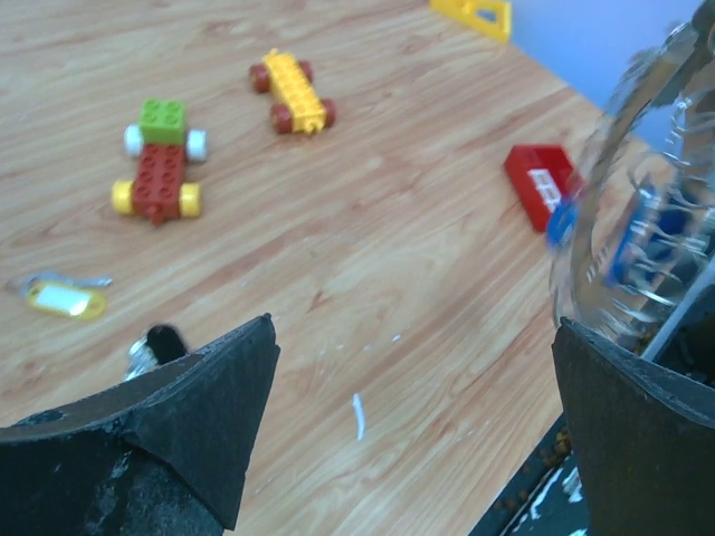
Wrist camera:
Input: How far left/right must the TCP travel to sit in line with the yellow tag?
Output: left by 254 millimetres
